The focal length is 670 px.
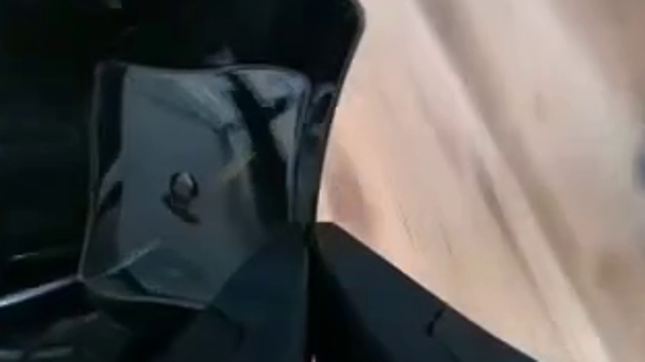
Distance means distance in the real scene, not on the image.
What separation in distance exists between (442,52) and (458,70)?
1.1 centimetres

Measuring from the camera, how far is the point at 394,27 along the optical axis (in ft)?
0.966

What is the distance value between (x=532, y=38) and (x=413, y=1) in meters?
0.054

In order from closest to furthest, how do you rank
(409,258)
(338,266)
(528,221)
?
(338,266) → (528,221) → (409,258)

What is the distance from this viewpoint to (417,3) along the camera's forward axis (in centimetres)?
29.0

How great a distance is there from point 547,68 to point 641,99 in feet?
0.113

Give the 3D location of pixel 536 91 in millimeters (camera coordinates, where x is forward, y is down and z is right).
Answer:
(266, -35, 82)

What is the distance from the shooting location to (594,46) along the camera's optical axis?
10.12 inches

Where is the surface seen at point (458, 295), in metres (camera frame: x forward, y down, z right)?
(0.273, 0.044, 0.052)

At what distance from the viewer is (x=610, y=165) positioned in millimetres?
252

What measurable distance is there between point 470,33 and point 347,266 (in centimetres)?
21.2

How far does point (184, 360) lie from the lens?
2.46 inches

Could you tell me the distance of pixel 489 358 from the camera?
6.6cm

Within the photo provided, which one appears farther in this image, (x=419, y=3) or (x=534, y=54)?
(x=419, y=3)

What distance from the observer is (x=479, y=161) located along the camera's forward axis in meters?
0.273

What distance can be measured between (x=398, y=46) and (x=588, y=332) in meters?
0.134

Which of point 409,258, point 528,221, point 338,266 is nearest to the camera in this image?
point 338,266

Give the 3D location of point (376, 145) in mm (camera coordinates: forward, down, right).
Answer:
(293, -16, 22)

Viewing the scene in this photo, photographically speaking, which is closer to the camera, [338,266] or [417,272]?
[338,266]

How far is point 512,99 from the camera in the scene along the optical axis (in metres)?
0.269

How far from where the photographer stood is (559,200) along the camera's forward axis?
259 mm

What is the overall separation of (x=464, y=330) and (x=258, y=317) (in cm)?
2.1
